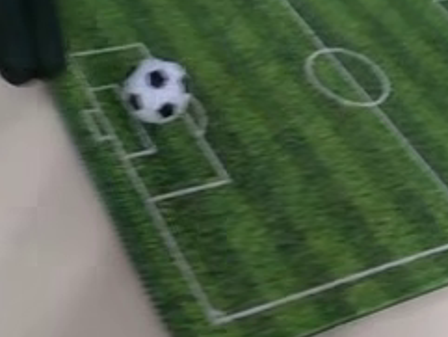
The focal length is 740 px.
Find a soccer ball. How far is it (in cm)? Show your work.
Position in the image: (155, 86)
Endpoints: (123, 91), (188, 91)
Apparent size = 188 - 123 = 65 px
Physical size: about 2.3 cm
Depth = focal length * physical size / apparent size = 740 * 2.3 / 65 = 26.2 cm
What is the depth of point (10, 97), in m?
0.27
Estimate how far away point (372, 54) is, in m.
0.32
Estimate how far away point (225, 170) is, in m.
0.26
